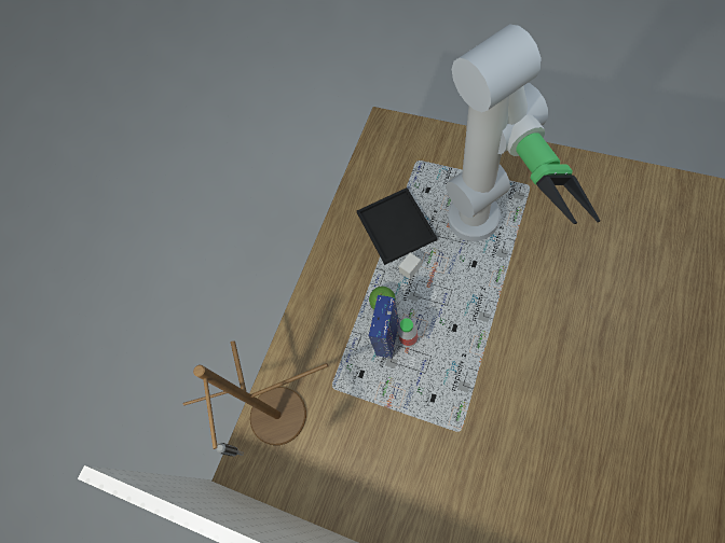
farther from camera: the bottle @ (407, 333) or the tray @ (396, 225)?
Options: the tray | the bottle
the tray
Distance of the block @ (410, 265) from the lens?
Options: 63 cm | 136 cm | 29 cm | 13 cm
136 cm
How far apart, point to point, are the tray @ (396, 225) and the bottle @ (407, 333)?
Options: 7 cm | 16 cm | 35 cm
35 cm
Tell me the distance between the camera and pixel (455, 111).
Options: 612 cm | 158 cm | 248 cm | 390 cm
248 cm
How far does pixel (316, 203) lie from the point of view of this shot?
Options: 238 cm | 122 cm | 63 cm
238 cm
So how much further back is pixel (261, 144) than pixel (470, 78), then?
Options: 102 cm | 163 cm
163 cm
I need to know if pixel (361, 213) is closer than 400 cm to the camera.
Options: No | Yes
Yes
